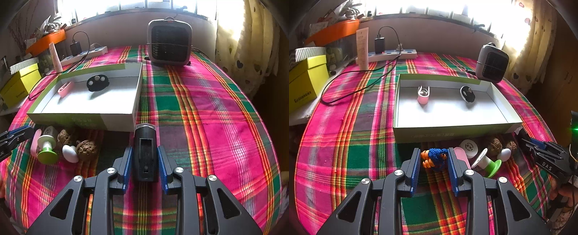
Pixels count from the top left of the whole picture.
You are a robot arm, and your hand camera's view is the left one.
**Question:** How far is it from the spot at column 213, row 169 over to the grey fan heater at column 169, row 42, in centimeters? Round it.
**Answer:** roughly 28 centimeters

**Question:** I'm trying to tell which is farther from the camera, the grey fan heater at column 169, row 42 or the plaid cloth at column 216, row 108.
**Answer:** the grey fan heater

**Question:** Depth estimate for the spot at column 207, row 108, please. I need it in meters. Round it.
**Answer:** roughly 0.17 meters

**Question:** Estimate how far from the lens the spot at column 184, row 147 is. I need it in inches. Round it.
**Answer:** roughly 5 inches

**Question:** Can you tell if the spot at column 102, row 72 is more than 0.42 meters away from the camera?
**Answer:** no

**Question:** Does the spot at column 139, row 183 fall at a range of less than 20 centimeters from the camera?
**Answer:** yes

